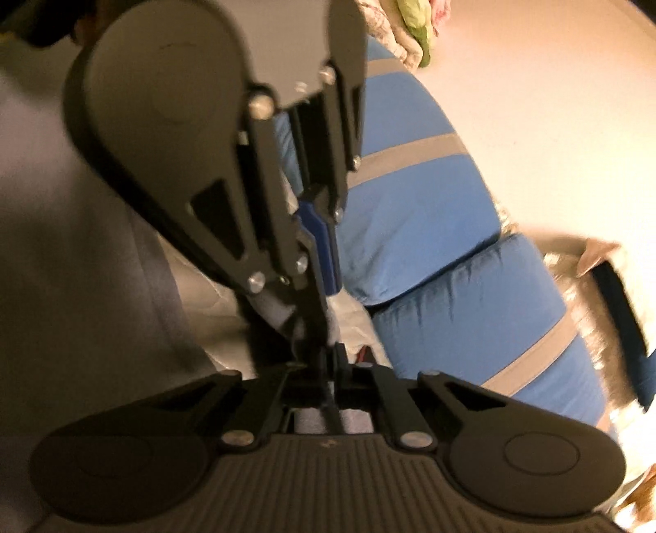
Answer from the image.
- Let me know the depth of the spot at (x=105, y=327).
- 4.1 in
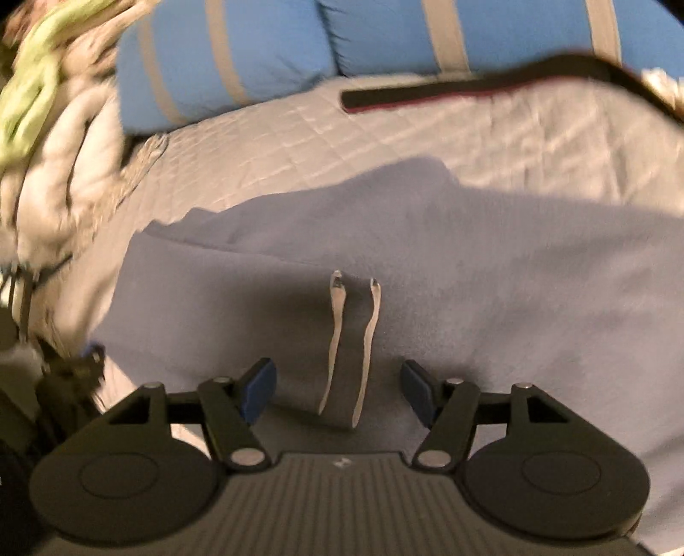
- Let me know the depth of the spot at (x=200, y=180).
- 17.0 in
